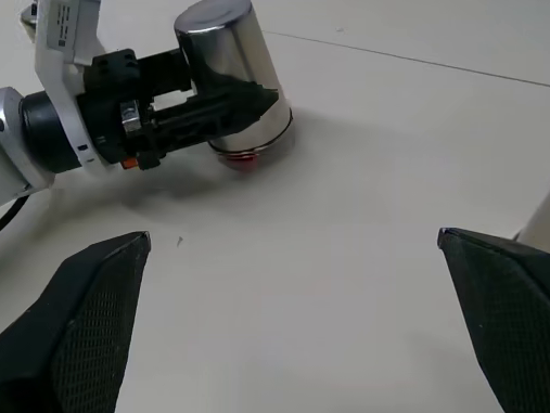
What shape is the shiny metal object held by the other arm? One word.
Cylindrical
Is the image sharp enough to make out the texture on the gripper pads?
Yes, the ridged texture on the inner faces of the black fingers is visible, though the image is a bit soft.
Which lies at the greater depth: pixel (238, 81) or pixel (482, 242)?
pixel (238, 81)
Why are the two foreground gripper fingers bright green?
They aren't green, they're black.
